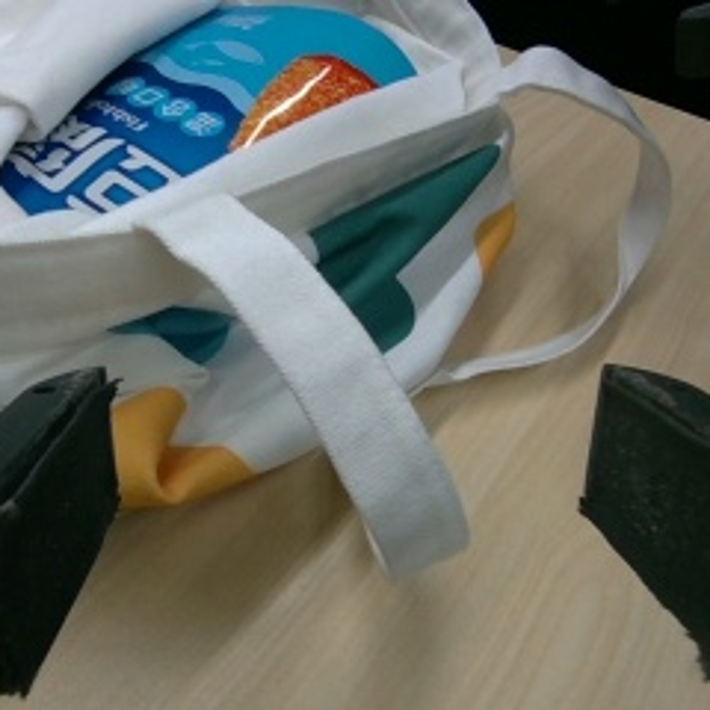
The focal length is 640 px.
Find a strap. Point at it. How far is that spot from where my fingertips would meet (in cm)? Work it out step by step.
Where the fingertips would meet: pixel (356, 397), depth ≈ 11.4 cm
Strap: pixel (303, 326), depth ≈ 14.1 cm
Forward = object depth − fingertip depth = 14.1 − 11.4 = 2.7 cm
Right of the fingertips ≈ -0.9 cm
Down from the fingertips ≈ -1.4 cm
Straight-line distance = √(forward² + right² + down²) = √(2.7² + (-0.9)² + (-1.4)²) = 3.2 cm
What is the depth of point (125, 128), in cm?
24.9
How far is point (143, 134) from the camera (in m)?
0.25
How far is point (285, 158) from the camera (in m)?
0.20
